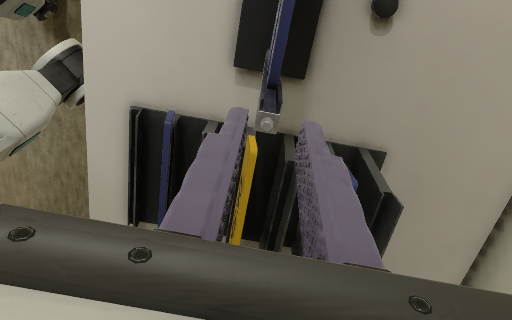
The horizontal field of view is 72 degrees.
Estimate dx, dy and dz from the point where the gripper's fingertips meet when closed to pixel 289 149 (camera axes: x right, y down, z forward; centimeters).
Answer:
(3.2, 0.3, 23.0)

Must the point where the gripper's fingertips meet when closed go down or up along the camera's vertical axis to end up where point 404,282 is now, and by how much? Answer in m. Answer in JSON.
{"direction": "down", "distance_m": 0.043}

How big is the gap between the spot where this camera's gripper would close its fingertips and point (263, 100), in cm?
2.9

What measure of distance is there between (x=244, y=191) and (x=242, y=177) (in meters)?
0.023

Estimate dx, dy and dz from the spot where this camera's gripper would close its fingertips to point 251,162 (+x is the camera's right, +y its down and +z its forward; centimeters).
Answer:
(-1.5, 1.9, 17.7)

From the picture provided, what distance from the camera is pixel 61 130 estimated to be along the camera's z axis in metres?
1.327

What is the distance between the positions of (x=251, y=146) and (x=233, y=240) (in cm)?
12.7

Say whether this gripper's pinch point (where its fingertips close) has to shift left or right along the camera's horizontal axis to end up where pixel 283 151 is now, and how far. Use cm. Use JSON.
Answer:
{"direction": "right", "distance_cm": 2.5}

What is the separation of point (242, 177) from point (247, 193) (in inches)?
0.96

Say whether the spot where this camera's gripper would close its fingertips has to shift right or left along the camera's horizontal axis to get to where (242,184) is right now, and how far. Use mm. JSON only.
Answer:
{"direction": "left", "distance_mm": 25}

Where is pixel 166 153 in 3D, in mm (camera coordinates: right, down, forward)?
(-108, -8, 426)

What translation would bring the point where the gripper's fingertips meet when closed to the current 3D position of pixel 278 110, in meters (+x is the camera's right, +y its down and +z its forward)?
(0.005, -0.016, 0.018)

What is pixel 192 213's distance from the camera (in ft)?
0.341

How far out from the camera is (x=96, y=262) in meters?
0.068

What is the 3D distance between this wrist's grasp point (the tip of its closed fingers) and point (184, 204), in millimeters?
109

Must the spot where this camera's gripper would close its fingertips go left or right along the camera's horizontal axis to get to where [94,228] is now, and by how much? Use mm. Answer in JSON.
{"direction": "left", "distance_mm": 44}

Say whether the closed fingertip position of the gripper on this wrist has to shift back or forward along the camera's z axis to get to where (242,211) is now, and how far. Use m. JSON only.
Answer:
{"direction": "forward", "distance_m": 0.206}

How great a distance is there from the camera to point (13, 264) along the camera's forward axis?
0.064 meters

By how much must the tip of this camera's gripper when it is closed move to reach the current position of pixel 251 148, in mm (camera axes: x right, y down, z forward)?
(-14, 3, 174)

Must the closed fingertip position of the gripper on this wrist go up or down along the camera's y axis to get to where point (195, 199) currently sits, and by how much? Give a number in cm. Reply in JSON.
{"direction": "down", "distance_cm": 2.8}
